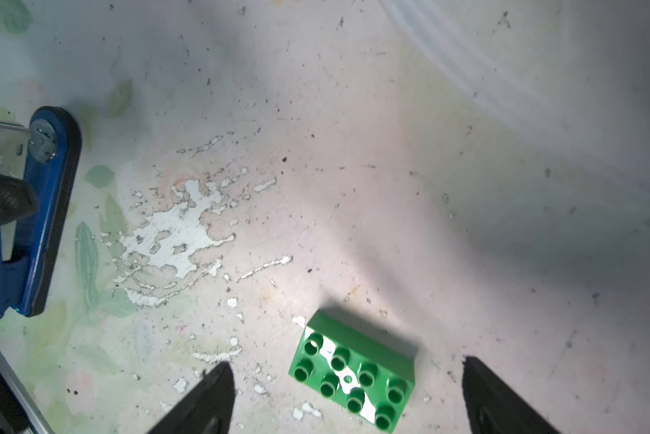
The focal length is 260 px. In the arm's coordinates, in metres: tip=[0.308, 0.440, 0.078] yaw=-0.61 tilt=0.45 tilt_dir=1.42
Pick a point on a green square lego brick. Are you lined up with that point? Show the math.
Green square lego brick: at (369, 384)
Spot straight below the gripper: (365, 305)
Gap right in the picture: about 0.005 m
Gap up in the picture: about -0.032 m
Picture right, in the arm's axes = (cos(yaw), sin(yaw)) = (cos(-0.61), sin(-0.61)) = (0.820, -0.573)
Picture up, in the arm's axes = (-sin(yaw), cos(yaw)) = (0.573, 0.820)
Move = gap right * picture right + gap up * picture up = 0.005 * (0.820, -0.573) + (-0.032) * (0.573, 0.820) = (-0.014, -0.029) m
Goal = tip + move = (0.308, 0.440) + (-0.014, -0.029) = (0.294, 0.411) m
Length of the move = sqrt((-0.014)^2 + (-0.029)^2) = 0.032 m
Lined up (within 0.02 m)? 0.032 >= 0.02, so no
